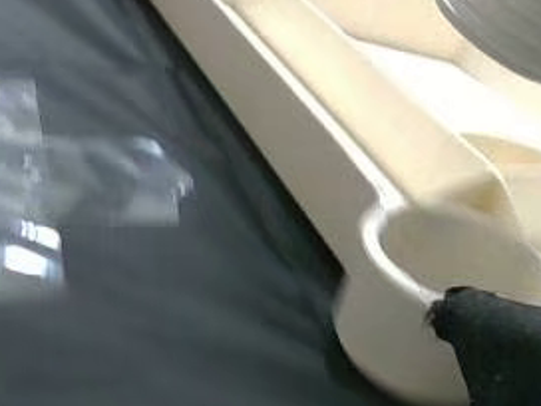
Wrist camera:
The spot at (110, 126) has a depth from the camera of 0.324 meters.
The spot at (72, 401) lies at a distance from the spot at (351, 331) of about 0.084 meters.
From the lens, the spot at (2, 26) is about 0.387 meters away.
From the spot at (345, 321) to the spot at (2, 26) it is 0.240 meters.
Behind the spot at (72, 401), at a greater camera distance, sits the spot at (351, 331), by 0.041 meters.
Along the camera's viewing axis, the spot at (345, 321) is 0.244 meters out.
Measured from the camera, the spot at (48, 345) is 0.214 meters away.
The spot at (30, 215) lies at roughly 0.262 meters from the camera.
